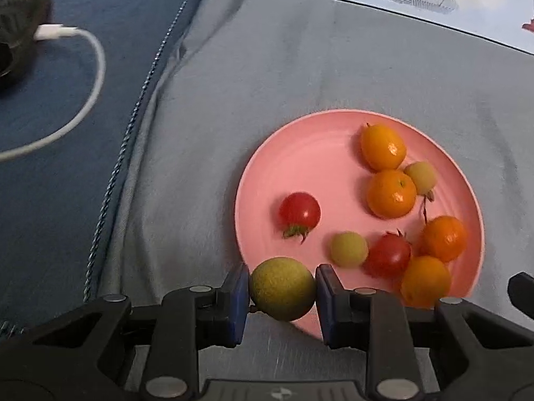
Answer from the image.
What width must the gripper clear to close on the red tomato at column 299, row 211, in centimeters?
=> 3.0 cm
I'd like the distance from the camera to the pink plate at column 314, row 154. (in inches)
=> 12.8 in
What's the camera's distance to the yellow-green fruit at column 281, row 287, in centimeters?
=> 12.7 cm
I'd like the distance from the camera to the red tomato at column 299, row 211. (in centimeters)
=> 27.9 cm
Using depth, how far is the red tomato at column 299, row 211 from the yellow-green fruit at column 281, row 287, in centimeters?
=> 15.3 cm
